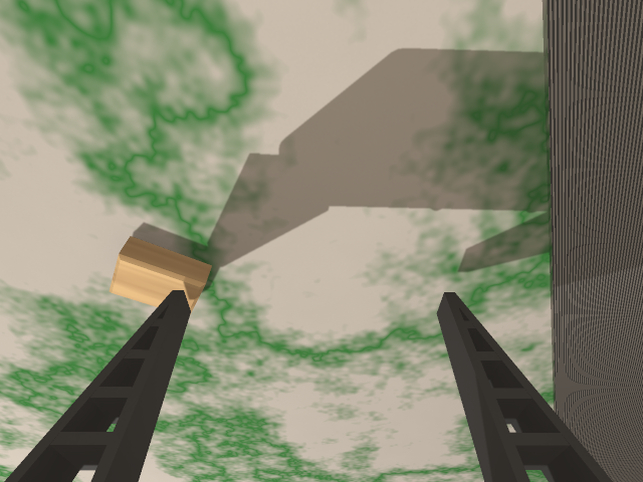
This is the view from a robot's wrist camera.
**Do I correct left or right to get aligned with the block?**
The side of the gripper that the block is on is the left.

**remaining fingertip advance to the surface at (155, 179)?**
The gripper's remaining advance to be level with the surface at (155, 179) is 1.9 centimeters.

**Which way should the end effector shift to line up with the surface at (47, 256), left or right?**
To grasp the surface at (47, 256), the jaws have to slide left.

**Estimate how far from the lens the block is.**
Judging by eye, the block is 14.5 centimeters from the camera.

**Work out how far left or right the surface at (155, 179) is from the claw.**
In the left-right direction, the surface at (155, 179) is displaced from the claw by 5.8 centimeters left.

**Do we move right or left to line up with the surface at (479, 166)?**
The surface at (479, 166) lies to the gripper's right.

**3 centimeters forward along the gripper axis — would that still leave it short of the surface at (47, 256)?**
No.

**Find the distance between the surface at (479, 166) and the camera.**
The camera sees the surface at (479, 166) at a depth of 12.9 centimeters.

